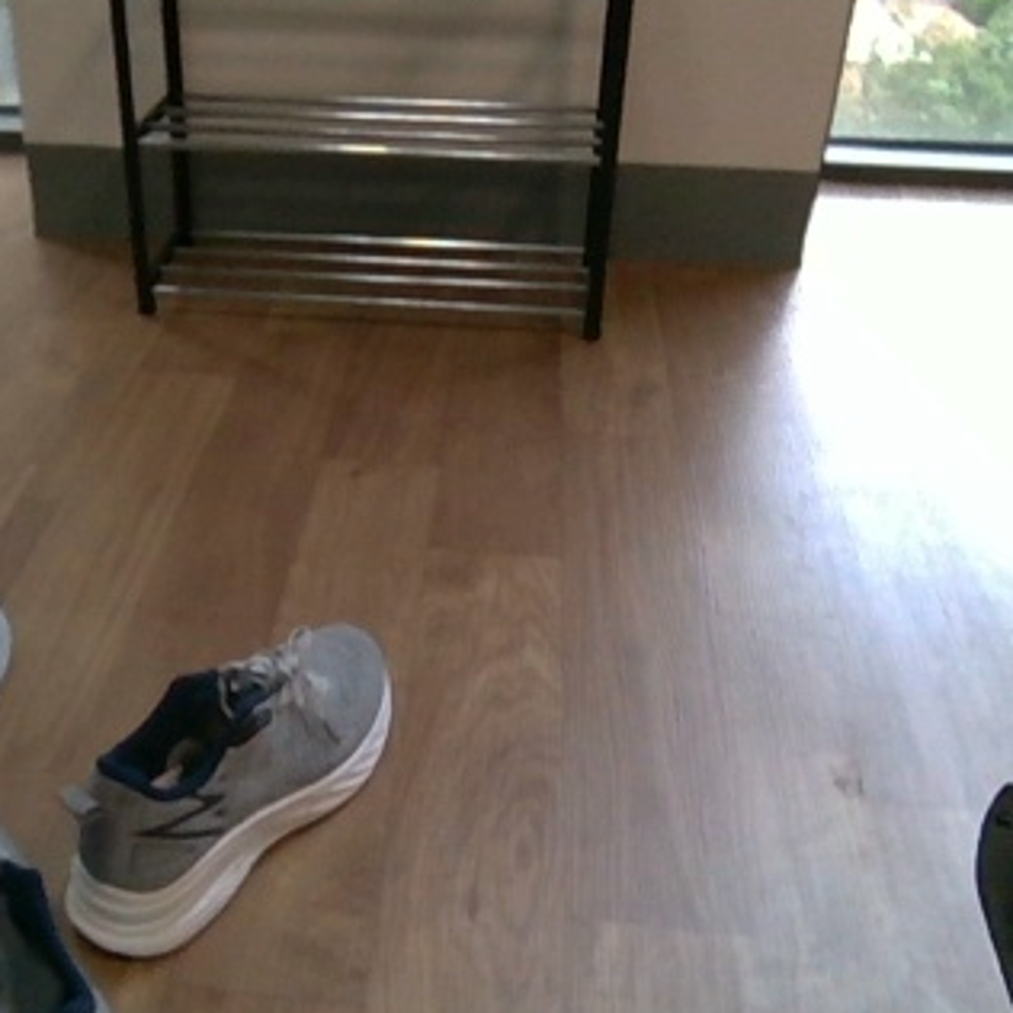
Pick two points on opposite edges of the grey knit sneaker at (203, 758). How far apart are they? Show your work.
Physical size ≈ 10.0 cm
Edges: (158, 708), (273, 837)
Size in pixels = √((273 - 158)² + (837 - 708)²) = 173 px
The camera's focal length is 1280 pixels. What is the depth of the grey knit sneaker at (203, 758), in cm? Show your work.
Depth = focal length · physical size / size in pixels = 1280 · 10.0 / 173 = 74.0 cm
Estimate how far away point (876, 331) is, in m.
1.413
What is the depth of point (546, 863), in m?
0.752
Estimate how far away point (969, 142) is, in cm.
184.4
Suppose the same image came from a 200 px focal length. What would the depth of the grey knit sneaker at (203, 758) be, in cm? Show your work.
Depth = focal length · physical size / size in pixels = 200 · 10.0 / 173 = 11.6 cm
